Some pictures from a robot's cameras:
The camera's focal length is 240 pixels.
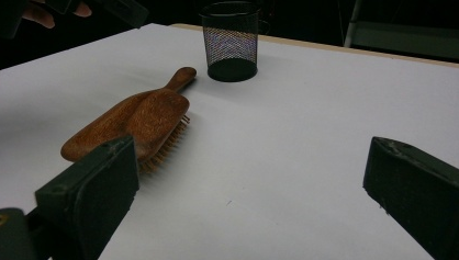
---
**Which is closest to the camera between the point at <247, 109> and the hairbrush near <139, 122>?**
The hairbrush near <139, 122>

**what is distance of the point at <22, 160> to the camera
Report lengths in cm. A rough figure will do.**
Approximately 25cm

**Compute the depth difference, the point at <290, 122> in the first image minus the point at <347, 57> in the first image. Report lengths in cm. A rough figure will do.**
Approximately -14cm

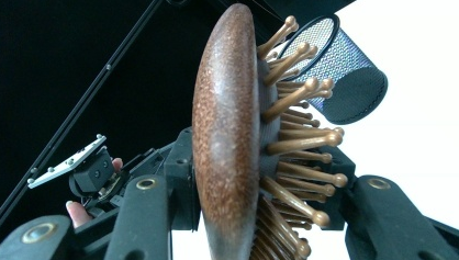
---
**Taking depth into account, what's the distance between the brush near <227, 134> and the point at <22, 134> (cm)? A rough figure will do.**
Approximately 130cm

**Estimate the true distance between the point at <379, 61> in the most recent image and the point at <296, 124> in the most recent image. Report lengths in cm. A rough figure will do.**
Approximately 27cm

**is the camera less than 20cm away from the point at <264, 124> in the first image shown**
No

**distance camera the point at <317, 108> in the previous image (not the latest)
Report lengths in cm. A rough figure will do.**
Approximately 30cm

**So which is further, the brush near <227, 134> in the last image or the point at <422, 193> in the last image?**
The point at <422, 193> in the last image

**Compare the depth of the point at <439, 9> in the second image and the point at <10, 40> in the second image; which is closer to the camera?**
The point at <439, 9> in the second image

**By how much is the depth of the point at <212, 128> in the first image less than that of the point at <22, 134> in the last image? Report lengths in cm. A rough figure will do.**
73cm

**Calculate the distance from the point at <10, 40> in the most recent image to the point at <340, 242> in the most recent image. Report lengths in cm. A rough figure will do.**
Approximately 134cm

